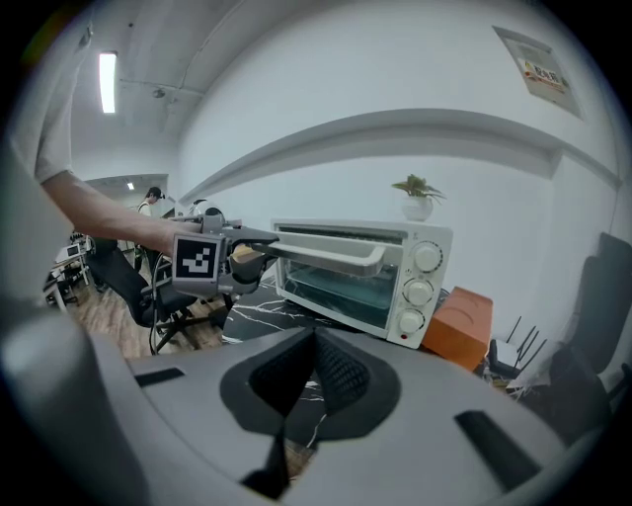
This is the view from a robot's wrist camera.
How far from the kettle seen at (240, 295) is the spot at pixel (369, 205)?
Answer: No kettle in view, so I can't say.
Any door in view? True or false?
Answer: true
